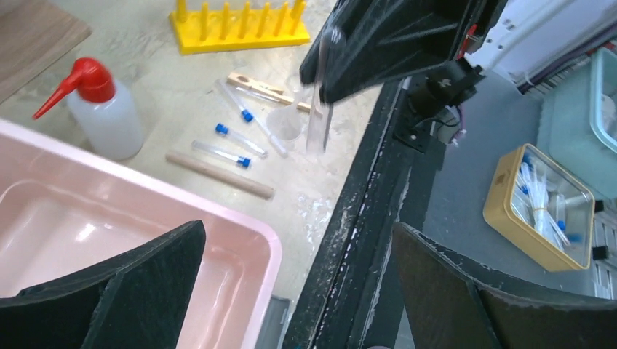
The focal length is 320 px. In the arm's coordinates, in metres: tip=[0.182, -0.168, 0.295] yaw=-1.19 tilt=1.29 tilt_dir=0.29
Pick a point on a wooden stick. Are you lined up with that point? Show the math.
Wooden stick: pixel (187, 161)
Going straight down, the gripper lands at: (240, 281)
Gap right in the picture ≈ -0.083 m
Gap up in the picture ≈ 0.155 m
Picture right, in the arm's axes = (cos(yaw), sin(yaw)) = (cos(-1.19), sin(-1.19)) = (0.372, -0.928)
Picture up, in the arm's axes = (-sin(yaw), cos(yaw)) = (0.928, 0.372)
Move = gap right * picture right + gap up * picture up = -0.083 * (0.372, -0.928) + 0.155 * (0.928, 0.372) = (0.113, 0.135) m
Target = tip + move = (0.182, -0.168) + (0.113, 0.135) = (0.295, -0.033) m
Length of the move = sqrt(0.113^2 + 0.135^2) = 0.176 m
Lined up (within 0.02 m)? 0.176 >= 0.02, so no
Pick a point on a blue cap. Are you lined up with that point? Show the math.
Blue cap: pixel (221, 129)
Going straight down, the gripper lands at: (240, 281)
Gap right in the picture ≈ -0.045 m
Gap up in the picture ≈ 0.215 m
Picture right, in the arm's axes = (cos(yaw), sin(yaw)) = (cos(-1.19), sin(-1.19)) = (0.372, -0.928)
Picture up, in the arm's axes = (-sin(yaw), cos(yaw)) = (0.928, 0.372)
Move = gap right * picture right + gap up * picture up = -0.045 * (0.372, -0.928) + 0.215 * (0.928, 0.372) = (0.183, 0.122) m
Target = tip + move = (0.182, -0.168) + (0.183, 0.122) = (0.365, -0.046) m
Length of the move = sqrt(0.183^2 + 0.122^2) = 0.220 m
Lined up (within 0.02 m)? 0.220 >= 0.02, so no
